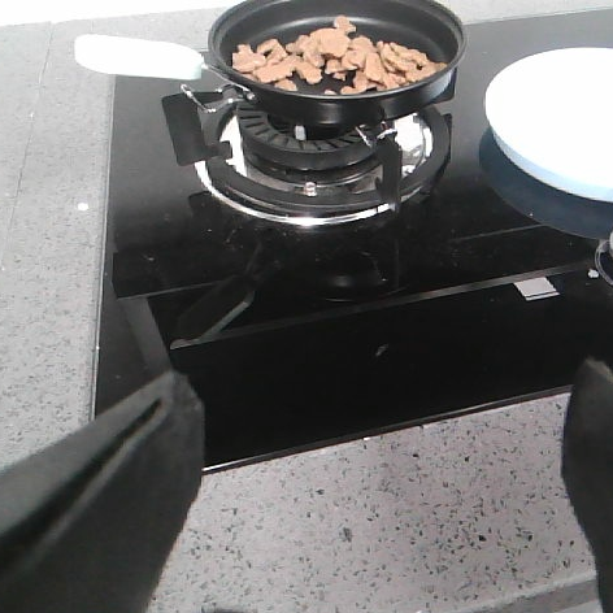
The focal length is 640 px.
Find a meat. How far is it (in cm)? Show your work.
Position in the image: (335, 55)
Edges: (231, 54), (427, 54)
Size in pixels = 427 - 231 = 196 px
True size: about 13.2 cm
Depth = focal length * true size / size in pixels = 640 * 13.2 / 196 = 43.1 cm
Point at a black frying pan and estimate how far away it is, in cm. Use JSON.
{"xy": [262, 31], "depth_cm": 45.3}
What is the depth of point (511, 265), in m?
0.391
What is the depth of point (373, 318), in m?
0.360
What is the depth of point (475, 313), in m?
0.365
